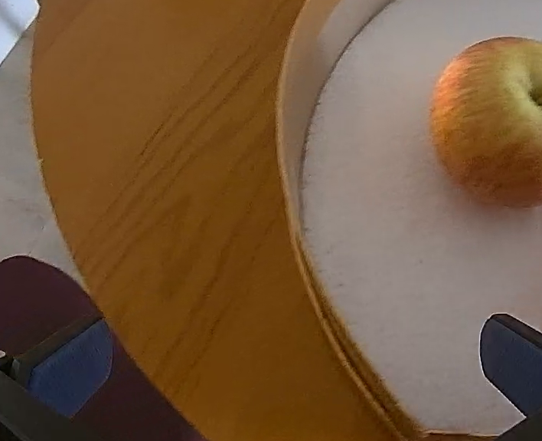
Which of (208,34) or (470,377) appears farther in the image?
(208,34)

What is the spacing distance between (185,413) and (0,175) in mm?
1223

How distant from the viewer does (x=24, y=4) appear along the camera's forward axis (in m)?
1.44

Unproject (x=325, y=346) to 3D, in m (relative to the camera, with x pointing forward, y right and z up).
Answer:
(0.267, 0.025, -0.059)

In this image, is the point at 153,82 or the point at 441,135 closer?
the point at 441,135

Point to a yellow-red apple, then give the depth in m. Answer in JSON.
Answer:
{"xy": [516, 120], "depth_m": 0.214}

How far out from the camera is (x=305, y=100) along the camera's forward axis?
0.29 metres

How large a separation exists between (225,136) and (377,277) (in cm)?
12.5

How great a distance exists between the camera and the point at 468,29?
311 mm

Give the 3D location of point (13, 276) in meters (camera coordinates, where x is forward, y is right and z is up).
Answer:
(0.712, -0.341, -0.077)

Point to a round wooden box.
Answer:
[296,104]

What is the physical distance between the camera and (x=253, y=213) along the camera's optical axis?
0.30 metres

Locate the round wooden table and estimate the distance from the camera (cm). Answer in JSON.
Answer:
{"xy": [158, 27], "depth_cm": 37.9}

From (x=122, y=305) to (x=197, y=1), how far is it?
0.22 meters

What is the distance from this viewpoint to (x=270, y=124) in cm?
32.7

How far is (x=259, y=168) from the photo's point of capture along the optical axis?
31.6 cm

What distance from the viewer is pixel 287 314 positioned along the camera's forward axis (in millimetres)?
278

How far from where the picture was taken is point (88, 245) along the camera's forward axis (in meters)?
0.32

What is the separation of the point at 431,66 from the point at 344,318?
149mm
